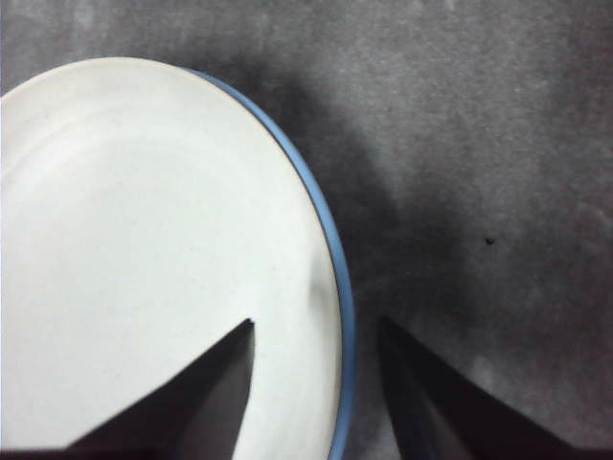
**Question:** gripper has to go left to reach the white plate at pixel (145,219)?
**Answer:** yep

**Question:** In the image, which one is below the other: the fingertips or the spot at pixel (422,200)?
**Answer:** the fingertips

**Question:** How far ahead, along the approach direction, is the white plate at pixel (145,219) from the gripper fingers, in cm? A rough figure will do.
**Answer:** about 6 centimetres

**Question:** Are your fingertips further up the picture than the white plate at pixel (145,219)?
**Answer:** nope

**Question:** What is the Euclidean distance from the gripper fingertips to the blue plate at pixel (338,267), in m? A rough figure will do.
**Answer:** about 0.02 metres

